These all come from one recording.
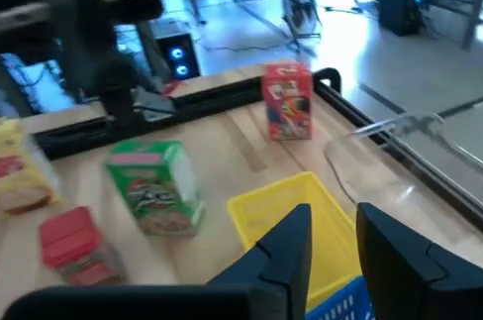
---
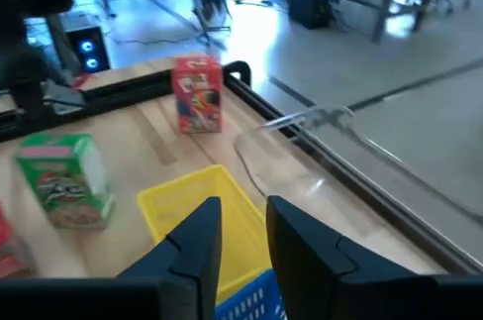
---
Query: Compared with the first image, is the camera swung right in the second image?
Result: Yes.
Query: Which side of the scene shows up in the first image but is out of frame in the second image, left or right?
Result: Left.
